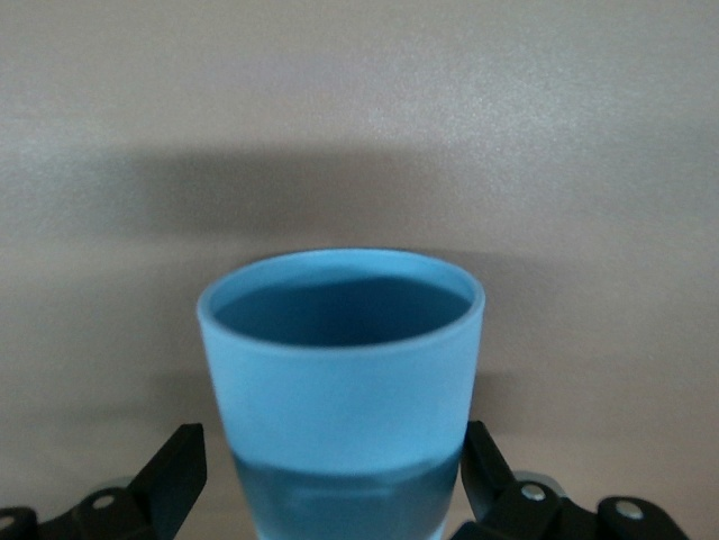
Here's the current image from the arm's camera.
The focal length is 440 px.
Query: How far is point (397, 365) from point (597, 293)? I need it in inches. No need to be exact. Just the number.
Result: 4
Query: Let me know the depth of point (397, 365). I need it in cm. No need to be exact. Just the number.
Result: 10
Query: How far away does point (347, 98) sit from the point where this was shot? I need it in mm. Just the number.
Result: 137
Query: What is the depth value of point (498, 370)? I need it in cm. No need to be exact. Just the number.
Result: 16
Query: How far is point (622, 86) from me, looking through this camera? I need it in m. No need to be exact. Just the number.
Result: 0.13
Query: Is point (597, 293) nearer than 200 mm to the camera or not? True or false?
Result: true
